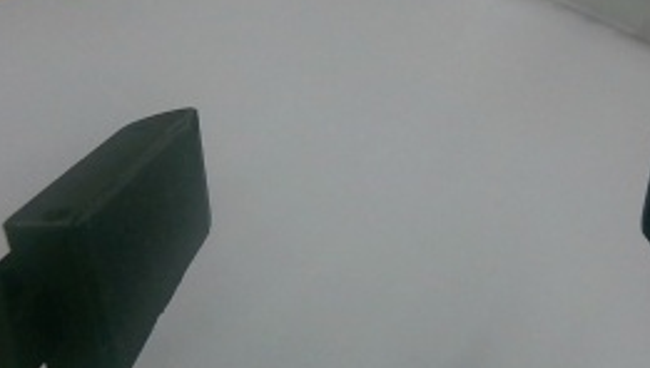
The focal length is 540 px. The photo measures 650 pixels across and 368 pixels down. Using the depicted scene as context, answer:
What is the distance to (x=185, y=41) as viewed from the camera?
314mm

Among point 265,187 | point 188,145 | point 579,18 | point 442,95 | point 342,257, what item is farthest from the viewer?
point 579,18

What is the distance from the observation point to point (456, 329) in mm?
185

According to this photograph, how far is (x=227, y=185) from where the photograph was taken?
0.762 ft

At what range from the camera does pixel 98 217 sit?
7.1 cm

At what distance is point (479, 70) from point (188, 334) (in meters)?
0.216

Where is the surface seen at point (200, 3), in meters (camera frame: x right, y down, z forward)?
(-0.078, -0.115, 0.348)

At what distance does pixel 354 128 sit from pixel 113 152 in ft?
0.611

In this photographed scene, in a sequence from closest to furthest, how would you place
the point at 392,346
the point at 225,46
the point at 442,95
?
the point at 392,346, the point at 442,95, the point at 225,46

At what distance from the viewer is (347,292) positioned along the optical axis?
7.71 inches

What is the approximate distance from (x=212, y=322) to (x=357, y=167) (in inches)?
3.66

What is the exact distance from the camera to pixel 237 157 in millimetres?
245

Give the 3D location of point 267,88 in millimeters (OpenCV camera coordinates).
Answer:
(-29, -50, 285)

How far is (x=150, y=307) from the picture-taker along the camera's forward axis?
8.4 centimetres

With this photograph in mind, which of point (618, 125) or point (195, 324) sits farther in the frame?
point (618, 125)

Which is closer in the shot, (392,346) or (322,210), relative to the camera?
(392,346)

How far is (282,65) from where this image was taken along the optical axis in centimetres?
30.0

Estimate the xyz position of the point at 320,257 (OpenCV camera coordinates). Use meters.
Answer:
(-0.001, 0.027, 0.206)

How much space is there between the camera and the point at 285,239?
21.3 centimetres

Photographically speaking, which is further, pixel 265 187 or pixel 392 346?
pixel 265 187

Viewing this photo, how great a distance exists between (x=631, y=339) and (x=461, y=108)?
0.141 meters

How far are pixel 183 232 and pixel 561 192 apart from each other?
7.60 inches

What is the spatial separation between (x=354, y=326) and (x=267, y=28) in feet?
0.678
